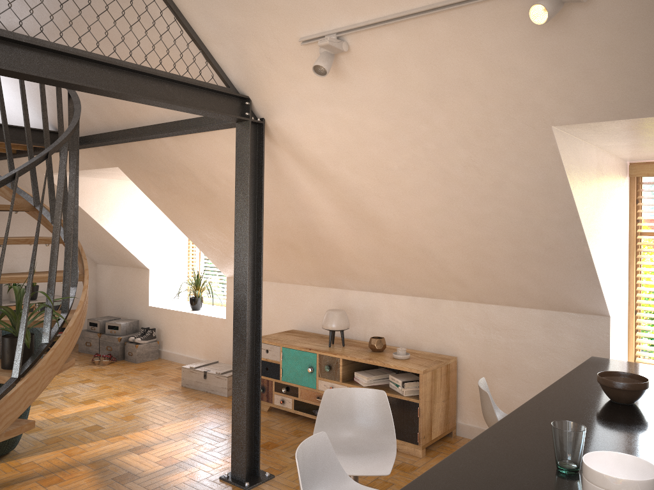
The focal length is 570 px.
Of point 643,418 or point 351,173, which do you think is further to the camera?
point 351,173

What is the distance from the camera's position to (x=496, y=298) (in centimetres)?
431

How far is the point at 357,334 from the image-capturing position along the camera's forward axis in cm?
519

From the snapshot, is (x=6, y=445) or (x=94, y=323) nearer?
(x=6, y=445)

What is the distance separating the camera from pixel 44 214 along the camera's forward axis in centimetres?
408

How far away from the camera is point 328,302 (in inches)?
213

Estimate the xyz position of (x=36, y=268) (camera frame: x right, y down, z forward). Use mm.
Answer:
(-3759, 613, 7327)

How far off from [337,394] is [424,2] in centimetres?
193

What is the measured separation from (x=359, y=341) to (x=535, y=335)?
1576mm

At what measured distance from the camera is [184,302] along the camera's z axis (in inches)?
296

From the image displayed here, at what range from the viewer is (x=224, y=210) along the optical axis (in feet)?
16.5

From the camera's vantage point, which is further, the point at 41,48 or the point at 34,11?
the point at 34,11

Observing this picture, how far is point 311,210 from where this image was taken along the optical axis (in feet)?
14.5

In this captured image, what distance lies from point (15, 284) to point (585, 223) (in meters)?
6.39

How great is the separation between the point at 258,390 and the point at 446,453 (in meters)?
1.53

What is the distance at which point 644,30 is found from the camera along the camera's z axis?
7.43ft

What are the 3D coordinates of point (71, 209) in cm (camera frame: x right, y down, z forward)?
(-154, -7, 340)

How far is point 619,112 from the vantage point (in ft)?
8.56

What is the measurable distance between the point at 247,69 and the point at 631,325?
135 inches

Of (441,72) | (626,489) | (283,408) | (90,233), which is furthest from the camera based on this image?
(90,233)

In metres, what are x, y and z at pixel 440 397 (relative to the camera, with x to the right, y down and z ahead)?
(0.87, 1.35, 4.32)

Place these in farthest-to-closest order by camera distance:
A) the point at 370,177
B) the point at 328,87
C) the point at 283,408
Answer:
1. the point at 283,408
2. the point at 370,177
3. the point at 328,87

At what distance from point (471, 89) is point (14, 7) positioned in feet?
10.5
